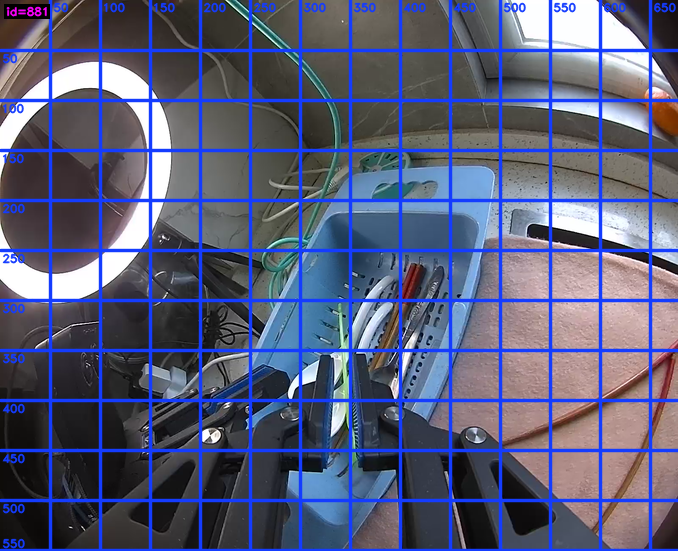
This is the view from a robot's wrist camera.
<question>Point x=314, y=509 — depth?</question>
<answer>0.145m</answer>
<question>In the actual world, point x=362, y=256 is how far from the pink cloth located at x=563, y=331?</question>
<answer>0.236m</answer>
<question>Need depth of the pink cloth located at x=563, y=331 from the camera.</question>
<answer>0.146m</answer>
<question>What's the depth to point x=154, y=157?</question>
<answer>0.205m</answer>
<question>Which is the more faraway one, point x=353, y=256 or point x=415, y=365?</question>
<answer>point x=353, y=256</answer>
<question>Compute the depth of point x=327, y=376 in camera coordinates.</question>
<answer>0.100m</answer>
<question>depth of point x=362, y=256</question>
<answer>0.316m</answer>
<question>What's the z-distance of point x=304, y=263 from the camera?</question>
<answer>0.273m</answer>
